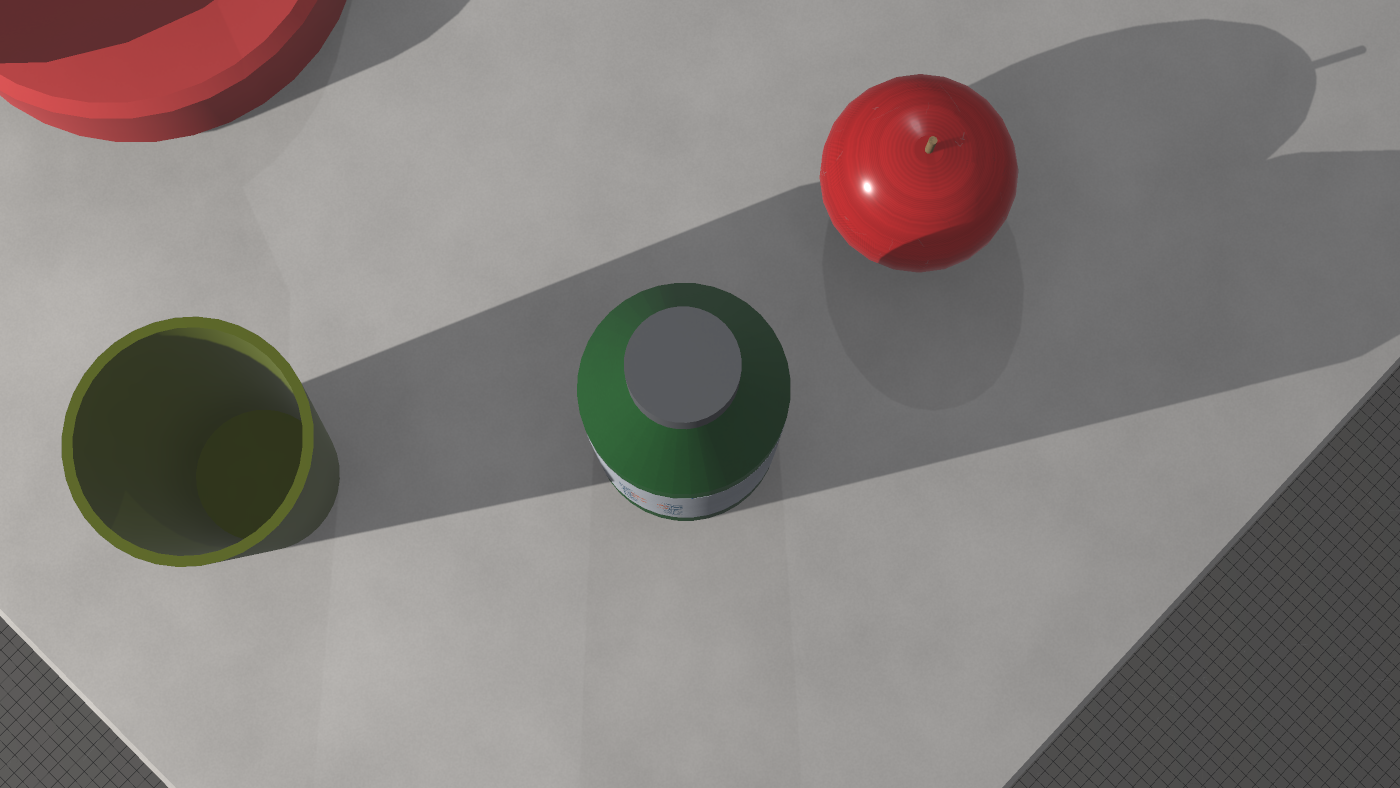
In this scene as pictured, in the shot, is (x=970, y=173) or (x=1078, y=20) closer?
(x=970, y=173)

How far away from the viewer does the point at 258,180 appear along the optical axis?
638mm

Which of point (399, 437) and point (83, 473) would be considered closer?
point (83, 473)

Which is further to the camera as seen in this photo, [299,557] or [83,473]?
[299,557]

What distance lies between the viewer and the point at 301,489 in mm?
527

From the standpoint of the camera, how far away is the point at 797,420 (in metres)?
0.626

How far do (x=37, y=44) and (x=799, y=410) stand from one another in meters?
0.254

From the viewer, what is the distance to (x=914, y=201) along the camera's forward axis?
1.909 ft

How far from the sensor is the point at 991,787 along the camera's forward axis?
24.01 inches

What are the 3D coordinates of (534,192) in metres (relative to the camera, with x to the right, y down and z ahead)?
(-0.054, -0.066, 0.637)

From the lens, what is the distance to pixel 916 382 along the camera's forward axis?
0.628 metres

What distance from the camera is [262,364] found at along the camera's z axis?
556mm

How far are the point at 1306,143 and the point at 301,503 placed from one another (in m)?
0.344

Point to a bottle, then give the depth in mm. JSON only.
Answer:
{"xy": [684, 399], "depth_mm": 494}

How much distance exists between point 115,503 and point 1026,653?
281mm

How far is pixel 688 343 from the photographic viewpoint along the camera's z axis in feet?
1.627

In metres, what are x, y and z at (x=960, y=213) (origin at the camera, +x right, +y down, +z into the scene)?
(0.078, -0.054, 0.584)

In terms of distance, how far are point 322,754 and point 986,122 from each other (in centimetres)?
28.4
